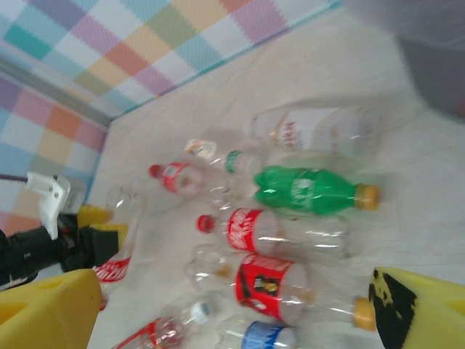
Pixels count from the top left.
To sit at the horizontal centre of the frame, the white-capped bottle at x=346, y=132 should move left.
In the image, the sideways direction away from the red cap at x=205, y=222 for the gripper is right.
In image terms, the vertical direction the red cap at x=205, y=222 must move to reach the white-capped bottle at x=346, y=132 is up.
